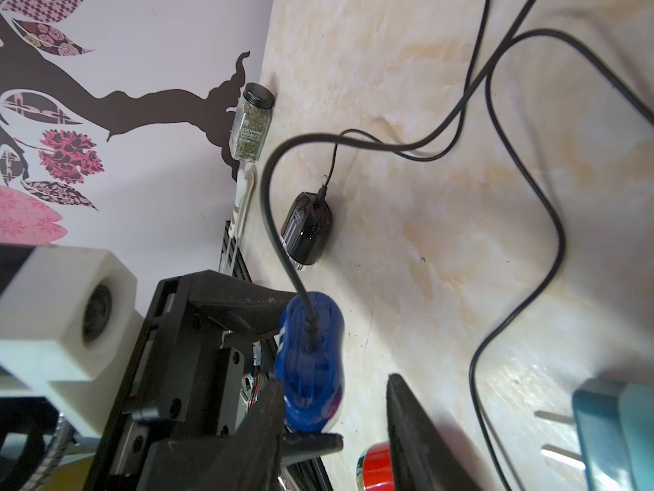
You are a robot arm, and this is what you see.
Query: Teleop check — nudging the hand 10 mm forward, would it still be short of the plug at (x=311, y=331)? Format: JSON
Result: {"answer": true}
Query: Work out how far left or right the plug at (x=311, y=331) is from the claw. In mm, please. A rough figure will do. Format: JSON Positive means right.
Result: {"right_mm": -11}
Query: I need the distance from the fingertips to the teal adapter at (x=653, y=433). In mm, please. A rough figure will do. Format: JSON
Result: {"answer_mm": 96}
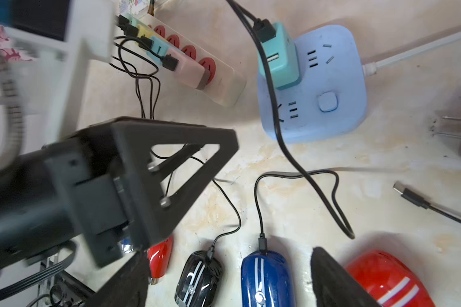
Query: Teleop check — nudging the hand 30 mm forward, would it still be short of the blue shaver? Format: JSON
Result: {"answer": true}
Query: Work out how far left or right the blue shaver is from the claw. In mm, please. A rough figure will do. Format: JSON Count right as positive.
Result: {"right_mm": 36}
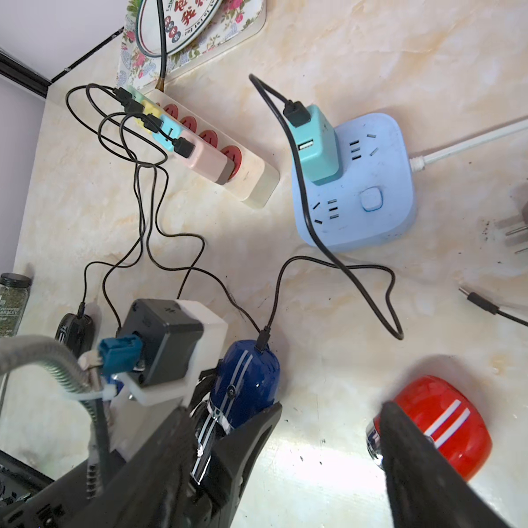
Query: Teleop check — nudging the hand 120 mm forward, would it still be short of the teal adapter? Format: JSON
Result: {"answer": true}
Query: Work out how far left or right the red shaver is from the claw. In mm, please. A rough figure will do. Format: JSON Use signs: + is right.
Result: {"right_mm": 97}
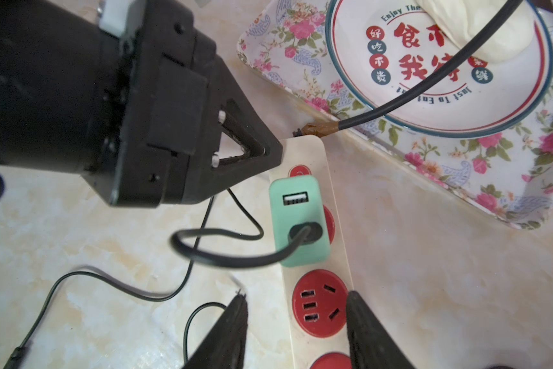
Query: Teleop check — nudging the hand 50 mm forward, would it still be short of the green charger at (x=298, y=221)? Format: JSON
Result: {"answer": false}
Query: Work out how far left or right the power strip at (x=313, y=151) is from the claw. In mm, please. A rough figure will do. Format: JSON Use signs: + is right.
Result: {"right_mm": 12}
